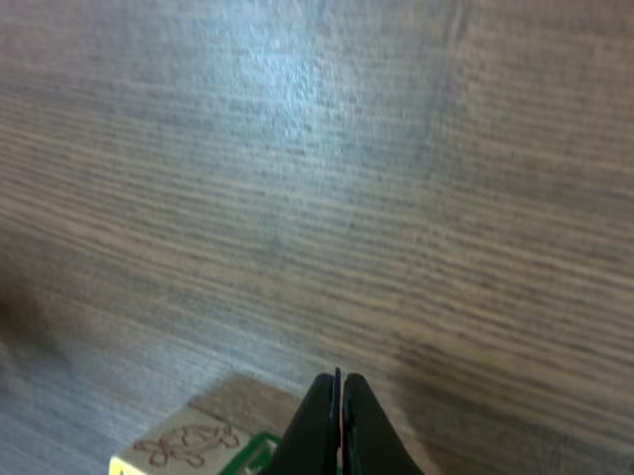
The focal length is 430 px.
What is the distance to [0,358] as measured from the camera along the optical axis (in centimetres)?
18.8

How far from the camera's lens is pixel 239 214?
12.8cm

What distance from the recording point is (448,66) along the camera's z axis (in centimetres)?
9.8

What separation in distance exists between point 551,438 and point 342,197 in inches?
3.10

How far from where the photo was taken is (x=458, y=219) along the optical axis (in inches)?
4.01

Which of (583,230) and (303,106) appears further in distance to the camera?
(303,106)

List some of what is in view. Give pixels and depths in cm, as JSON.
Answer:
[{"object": "green-edged cube", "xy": [186, 446], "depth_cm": 12.7}]

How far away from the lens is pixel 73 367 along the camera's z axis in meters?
0.169

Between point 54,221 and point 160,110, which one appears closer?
point 160,110

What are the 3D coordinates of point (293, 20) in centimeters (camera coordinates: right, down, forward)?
(-0.6, -5.7, 11.2)

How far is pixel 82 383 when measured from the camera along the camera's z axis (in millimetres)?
168

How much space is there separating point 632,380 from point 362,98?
9.1cm

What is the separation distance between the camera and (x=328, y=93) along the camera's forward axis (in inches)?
4.38

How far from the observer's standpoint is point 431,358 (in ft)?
0.359

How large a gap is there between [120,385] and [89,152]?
0.084m

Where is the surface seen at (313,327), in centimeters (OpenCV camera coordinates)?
(-0.1, 2.6, 12.3)

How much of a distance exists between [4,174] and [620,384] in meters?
0.211
